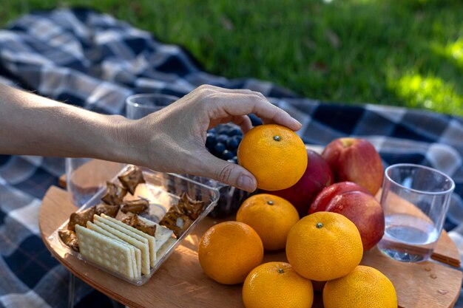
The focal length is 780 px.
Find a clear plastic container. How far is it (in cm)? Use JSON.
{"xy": [164, 197], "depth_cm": 77.2}
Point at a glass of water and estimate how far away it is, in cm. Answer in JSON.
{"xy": [413, 210], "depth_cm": 75.3}
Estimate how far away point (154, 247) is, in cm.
65.6
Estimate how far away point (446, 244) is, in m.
0.755
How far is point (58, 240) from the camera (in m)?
0.699
